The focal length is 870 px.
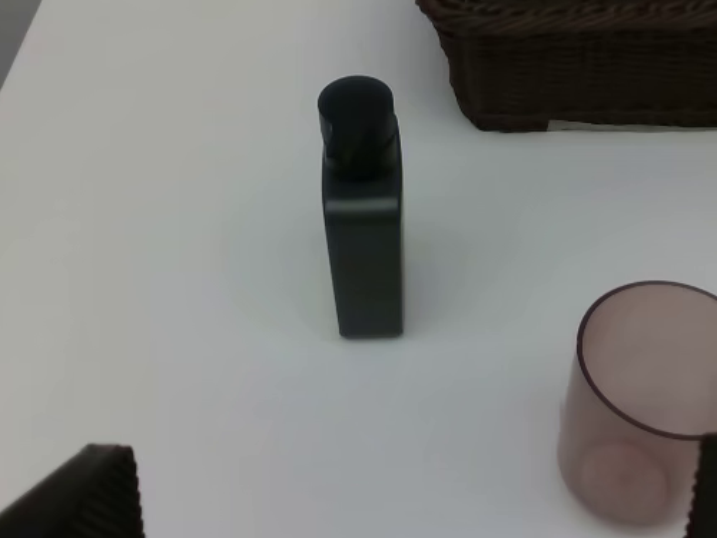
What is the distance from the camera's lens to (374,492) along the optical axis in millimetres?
387

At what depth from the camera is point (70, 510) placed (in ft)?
0.334

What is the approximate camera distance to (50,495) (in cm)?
10.4

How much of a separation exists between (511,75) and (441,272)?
119 mm

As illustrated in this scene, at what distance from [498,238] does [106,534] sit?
38.4 centimetres

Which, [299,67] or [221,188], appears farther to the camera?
[299,67]

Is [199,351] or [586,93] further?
[586,93]

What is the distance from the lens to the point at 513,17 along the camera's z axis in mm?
443

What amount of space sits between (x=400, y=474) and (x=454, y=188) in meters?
0.181

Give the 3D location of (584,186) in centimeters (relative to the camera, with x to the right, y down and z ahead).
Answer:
(13.0, -4.7, 49.6)

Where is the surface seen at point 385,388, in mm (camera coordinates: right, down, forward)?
(13, 58, 420)

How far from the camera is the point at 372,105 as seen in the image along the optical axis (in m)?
0.343

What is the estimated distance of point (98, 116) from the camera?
55.4 centimetres

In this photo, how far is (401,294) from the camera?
0.403 metres

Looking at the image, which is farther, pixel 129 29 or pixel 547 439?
pixel 129 29

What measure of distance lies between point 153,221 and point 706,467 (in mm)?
418

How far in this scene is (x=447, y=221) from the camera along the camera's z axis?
1.595ft

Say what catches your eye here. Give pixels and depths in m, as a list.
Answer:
- dark basket (614, 49): 0.459 m
- pump bottle (359, 212): 0.352 m
